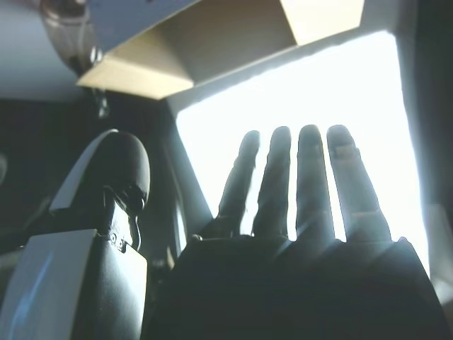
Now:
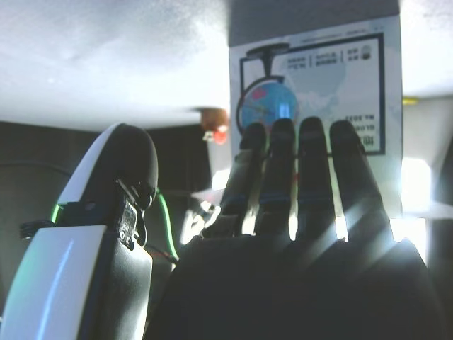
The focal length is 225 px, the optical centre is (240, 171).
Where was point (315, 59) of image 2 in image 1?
out of view
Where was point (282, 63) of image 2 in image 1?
out of view
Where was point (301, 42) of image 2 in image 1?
out of view
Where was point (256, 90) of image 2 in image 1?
out of view
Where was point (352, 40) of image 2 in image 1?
out of view
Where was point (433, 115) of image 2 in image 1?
out of view
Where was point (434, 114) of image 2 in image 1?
out of view
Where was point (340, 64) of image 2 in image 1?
out of view
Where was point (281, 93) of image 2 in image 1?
out of view
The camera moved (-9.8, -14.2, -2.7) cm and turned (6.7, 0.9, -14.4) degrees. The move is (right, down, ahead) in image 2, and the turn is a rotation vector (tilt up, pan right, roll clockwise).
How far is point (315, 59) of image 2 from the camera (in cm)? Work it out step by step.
In image 1: out of view, so can't triangulate
Estimated depth ≈ 19.6 cm
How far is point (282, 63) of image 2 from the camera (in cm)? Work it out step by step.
In image 1: out of view, so can't triangulate
Estimated depth ≈ 20.5 cm
